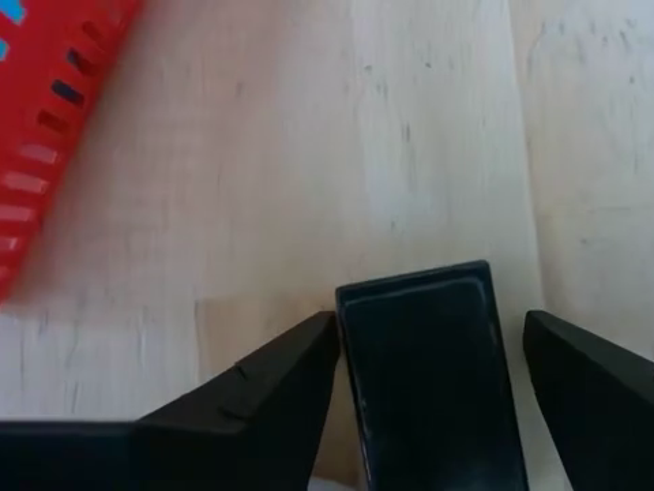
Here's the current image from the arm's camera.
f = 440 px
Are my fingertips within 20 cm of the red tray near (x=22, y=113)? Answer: Yes.
